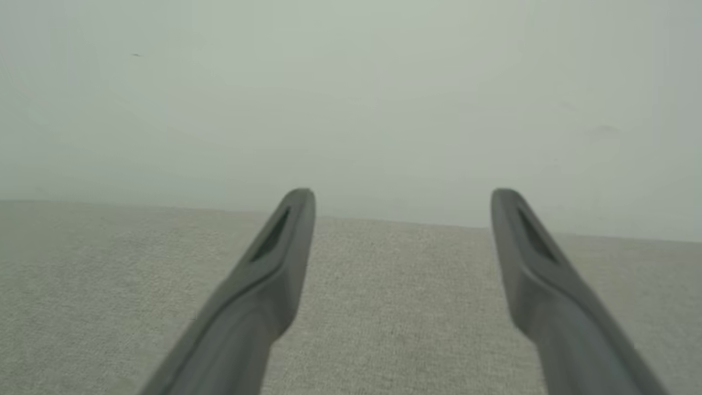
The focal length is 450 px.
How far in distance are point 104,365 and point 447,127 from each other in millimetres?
444

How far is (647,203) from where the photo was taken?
1.810ft

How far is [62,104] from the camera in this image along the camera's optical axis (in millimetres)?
722

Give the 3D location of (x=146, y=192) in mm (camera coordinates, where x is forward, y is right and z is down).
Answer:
(751, -327, -9)

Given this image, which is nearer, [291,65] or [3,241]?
[3,241]

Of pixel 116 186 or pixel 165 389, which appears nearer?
pixel 165 389

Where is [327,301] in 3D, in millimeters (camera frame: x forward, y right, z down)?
(358, -18, 81)

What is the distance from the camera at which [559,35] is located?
0.50m

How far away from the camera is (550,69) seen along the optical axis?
518 millimetres

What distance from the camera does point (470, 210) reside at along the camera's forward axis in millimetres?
620

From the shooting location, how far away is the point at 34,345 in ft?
1.11

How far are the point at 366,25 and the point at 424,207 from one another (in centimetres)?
26.1

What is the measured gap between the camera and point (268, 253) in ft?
0.30

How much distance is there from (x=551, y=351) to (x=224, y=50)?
62.2cm

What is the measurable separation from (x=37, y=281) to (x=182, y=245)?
0.392 feet

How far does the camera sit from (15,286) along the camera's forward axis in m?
0.41

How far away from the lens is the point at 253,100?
2.081 feet

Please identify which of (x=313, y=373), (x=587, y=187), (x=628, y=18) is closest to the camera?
(x=313, y=373)

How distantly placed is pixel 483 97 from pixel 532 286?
51.4 cm

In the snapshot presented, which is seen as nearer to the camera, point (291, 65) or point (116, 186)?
point (291, 65)

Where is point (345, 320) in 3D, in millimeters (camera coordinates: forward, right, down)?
(336, -4, 91)

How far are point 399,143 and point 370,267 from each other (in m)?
0.25

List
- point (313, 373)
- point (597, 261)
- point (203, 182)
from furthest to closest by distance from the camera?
point (203, 182) > point (597, 261) > point (313, 373)
